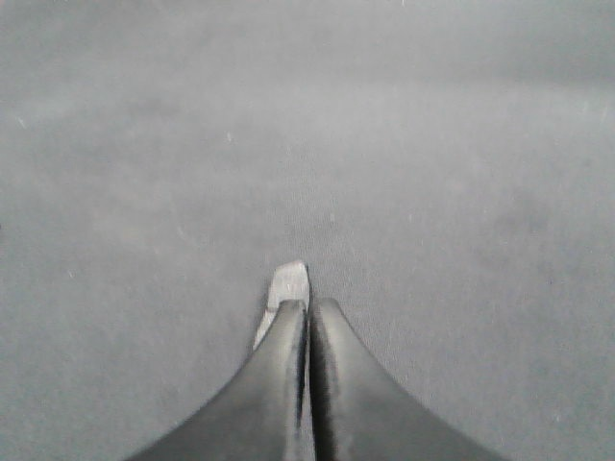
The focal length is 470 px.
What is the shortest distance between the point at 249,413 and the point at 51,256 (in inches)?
16.73

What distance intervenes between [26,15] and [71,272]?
66.8 cm

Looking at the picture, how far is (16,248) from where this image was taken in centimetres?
44.3

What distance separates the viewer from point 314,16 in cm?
74.7

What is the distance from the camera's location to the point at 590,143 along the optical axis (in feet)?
1.565

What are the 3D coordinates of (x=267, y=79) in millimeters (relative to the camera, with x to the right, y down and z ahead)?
(-54, -179, 625)

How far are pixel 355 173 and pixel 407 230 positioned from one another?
0.297 ft

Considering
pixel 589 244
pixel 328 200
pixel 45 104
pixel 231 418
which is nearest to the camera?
pixel 231 418

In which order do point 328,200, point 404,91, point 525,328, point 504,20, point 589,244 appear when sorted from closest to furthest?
point 525,328
point 589,244
point 328,200
point 404,91
point 504,20

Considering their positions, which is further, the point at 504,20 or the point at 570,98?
the point at 504,20

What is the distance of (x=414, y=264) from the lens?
0.388 metres

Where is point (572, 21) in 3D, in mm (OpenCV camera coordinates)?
(363, -268, 662)

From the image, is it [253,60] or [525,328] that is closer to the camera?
[525,328]

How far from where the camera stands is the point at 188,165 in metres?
0.507

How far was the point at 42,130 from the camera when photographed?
583mm

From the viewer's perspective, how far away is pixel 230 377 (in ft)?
1.093

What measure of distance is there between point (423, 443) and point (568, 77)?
0.613 metres

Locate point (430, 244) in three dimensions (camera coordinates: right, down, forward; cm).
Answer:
(10.2, 2.5, 40.2)

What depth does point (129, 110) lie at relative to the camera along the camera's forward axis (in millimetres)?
596

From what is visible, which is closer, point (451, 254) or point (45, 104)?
point (451, 254)

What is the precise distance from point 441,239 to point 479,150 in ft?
0.434

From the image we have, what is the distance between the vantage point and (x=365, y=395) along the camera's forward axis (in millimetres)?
75

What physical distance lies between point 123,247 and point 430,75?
1.358 feet
